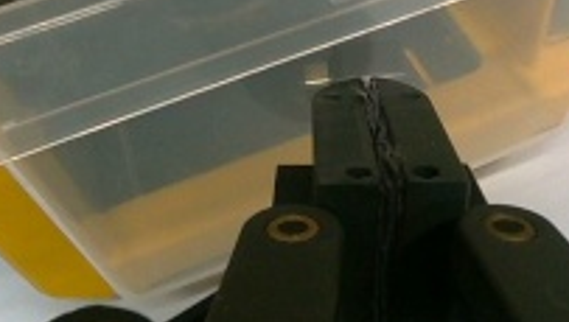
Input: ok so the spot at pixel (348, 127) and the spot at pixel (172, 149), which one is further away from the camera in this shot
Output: the spot at pixel (172, 149)
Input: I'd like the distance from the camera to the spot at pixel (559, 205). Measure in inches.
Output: 6.3 inches
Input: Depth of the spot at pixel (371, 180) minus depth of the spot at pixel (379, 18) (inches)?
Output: -0.9 inches
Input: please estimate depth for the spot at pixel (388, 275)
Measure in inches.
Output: 3.2 inches
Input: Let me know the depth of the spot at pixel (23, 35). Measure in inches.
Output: 3.2 inches
